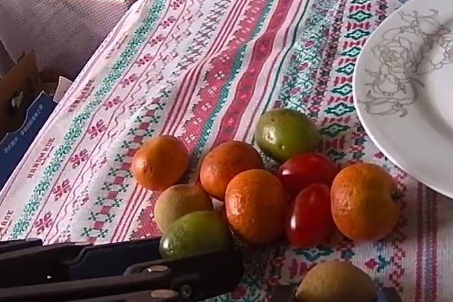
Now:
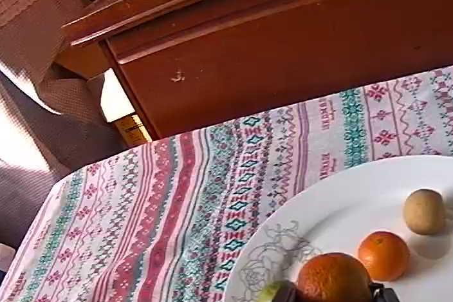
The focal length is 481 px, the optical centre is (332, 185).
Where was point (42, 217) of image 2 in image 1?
[117, 31]
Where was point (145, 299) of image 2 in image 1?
[247, 87]
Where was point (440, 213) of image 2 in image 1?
out of view
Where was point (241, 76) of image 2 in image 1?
out of view
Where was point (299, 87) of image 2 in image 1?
out of view
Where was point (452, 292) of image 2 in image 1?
out of view
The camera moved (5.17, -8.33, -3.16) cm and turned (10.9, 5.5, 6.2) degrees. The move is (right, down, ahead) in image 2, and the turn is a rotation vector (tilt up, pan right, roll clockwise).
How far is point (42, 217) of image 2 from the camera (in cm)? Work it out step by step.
Match in image 1: (117, 31)
Lens distortion: too large to triangulate
Depth ≈ 46.4 cm
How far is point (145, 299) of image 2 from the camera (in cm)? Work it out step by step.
Match in image 1: (247, 87)
Lens distortion: too large to triangulate
Depth ≈ 33.1 cm
